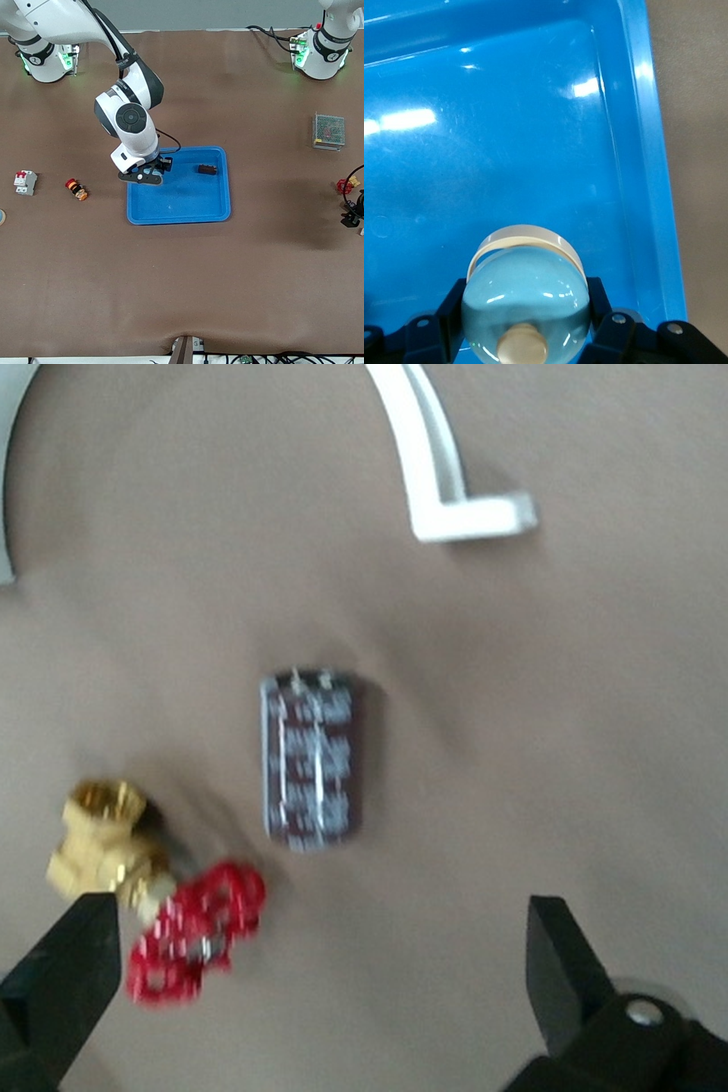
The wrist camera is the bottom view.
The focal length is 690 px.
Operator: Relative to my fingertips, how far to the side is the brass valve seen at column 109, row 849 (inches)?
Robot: Left by 2.9 inches.
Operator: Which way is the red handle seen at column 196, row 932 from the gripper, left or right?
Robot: Left.
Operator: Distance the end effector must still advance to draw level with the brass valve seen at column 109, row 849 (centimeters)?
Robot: 6.3 centimeters.
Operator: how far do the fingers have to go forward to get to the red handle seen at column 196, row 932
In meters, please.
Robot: 0.036 meters.
